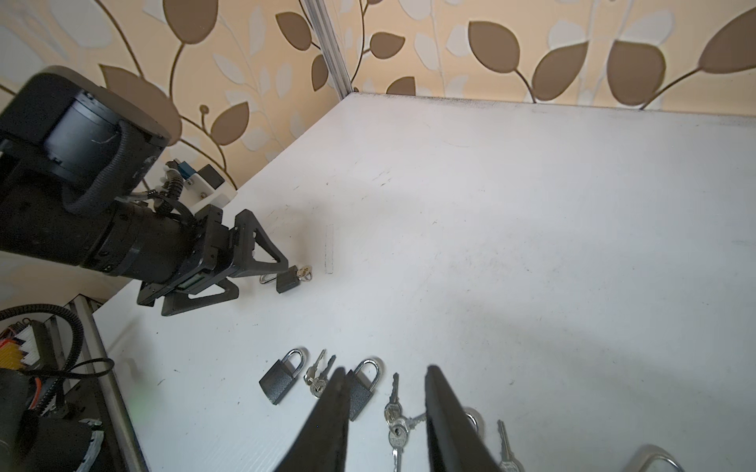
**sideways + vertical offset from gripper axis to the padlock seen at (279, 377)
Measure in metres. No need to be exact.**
Move the gripper 0.11m to the left and 0.17m down.

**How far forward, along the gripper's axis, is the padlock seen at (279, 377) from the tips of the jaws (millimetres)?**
Approximately 125mm.

